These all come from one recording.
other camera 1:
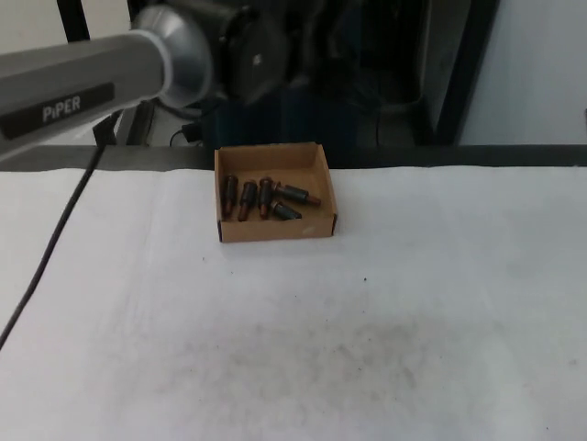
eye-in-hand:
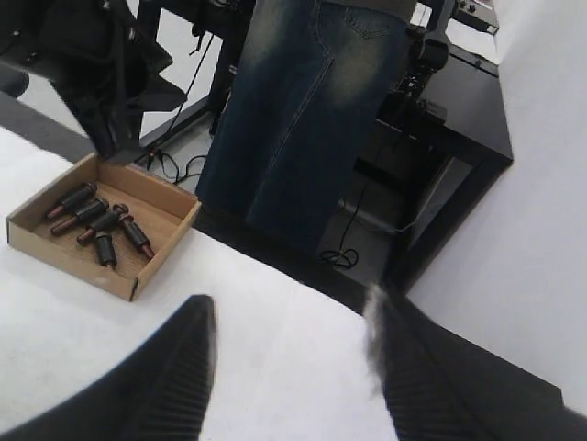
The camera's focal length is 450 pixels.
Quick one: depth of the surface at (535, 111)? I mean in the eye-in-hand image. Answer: About 49.5 in
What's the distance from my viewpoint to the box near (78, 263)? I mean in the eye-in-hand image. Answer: About 18.5 in
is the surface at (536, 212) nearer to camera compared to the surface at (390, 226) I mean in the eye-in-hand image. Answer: Yep
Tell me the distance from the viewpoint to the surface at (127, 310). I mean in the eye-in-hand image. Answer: About 18.9 in
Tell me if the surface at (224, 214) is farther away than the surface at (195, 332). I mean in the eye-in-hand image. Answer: Yep
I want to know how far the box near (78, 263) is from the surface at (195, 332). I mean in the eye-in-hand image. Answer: About 16.8 in
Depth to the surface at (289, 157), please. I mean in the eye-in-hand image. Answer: About 47.2 in
